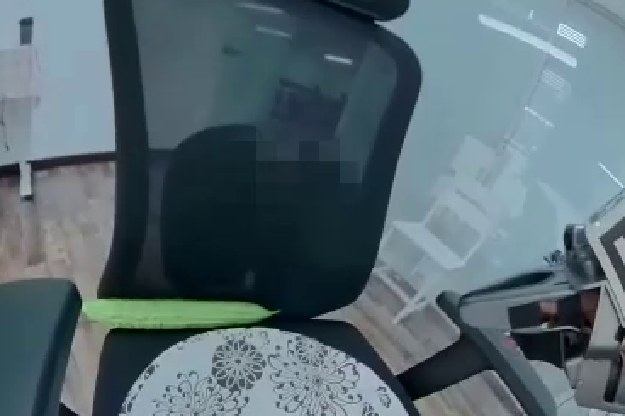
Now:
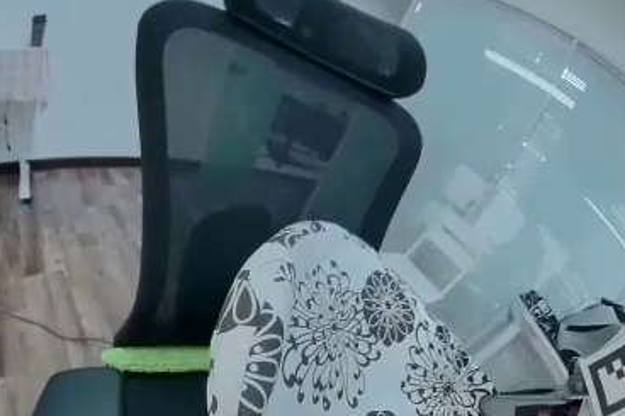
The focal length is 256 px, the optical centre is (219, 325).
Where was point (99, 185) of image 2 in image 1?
[100, 179]
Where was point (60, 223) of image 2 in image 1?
[62, 216]
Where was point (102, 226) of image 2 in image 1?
[104, 215]
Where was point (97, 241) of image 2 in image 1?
[99, 229]
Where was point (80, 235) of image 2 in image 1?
[82, 225]
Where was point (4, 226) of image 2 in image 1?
[6, 223]
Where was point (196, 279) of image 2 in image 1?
[183, 208]
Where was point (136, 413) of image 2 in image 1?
[124, 371]
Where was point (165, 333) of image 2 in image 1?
[153, 285]
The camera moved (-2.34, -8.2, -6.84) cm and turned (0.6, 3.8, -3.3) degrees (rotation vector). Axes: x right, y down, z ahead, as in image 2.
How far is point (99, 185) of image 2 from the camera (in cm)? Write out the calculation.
In image 1: (100, 179)
Lens distortion: too large to triangulate
Estimated depth ≈ 161.1 cm
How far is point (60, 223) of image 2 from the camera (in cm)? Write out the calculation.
In image 1: (62, 216)
Lens distortion: too large to triangulate
Estimated depth ≈ 126.2 cm
